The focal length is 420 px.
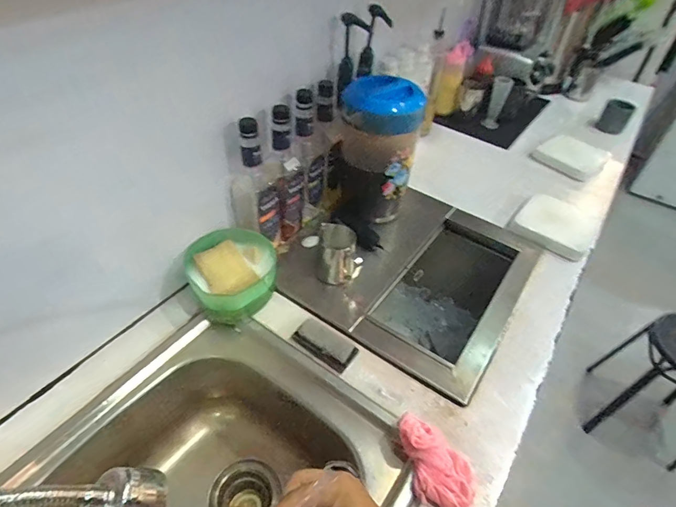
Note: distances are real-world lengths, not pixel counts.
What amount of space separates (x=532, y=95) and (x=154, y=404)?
52.74 inches

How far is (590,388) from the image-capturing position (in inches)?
66.34

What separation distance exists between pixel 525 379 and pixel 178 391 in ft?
1.83

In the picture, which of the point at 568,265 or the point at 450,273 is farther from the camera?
the point at 450,273

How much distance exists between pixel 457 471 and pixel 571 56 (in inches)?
57.97

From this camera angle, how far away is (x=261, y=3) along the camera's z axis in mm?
733

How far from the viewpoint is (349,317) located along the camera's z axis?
0.73m

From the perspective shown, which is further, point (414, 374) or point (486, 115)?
point (486, 115)

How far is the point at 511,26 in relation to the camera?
4.254 ft

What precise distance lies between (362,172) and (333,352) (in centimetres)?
35.9

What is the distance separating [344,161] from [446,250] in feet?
1.04

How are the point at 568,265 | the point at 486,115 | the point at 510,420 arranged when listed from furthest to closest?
1. the point at 486,115
2. the point at 568,265
3. the point at 510,420

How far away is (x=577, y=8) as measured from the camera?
55.07 inches

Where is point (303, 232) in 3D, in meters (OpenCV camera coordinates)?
(-0.074, -0.045, 0.880)

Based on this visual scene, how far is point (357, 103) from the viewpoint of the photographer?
798 millimetres

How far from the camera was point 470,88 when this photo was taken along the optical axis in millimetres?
1235

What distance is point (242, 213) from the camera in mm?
772

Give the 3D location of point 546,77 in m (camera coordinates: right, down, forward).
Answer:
(0.670, -0.566, 1.333)

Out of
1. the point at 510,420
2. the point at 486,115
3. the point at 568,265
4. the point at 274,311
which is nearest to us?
the point at 510,420

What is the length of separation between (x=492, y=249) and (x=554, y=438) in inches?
43.45

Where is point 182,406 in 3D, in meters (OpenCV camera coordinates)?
(-0.251, 0.247, 0.670)

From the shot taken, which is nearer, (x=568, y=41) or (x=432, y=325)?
(x=432, y=325)

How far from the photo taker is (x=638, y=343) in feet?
4.89
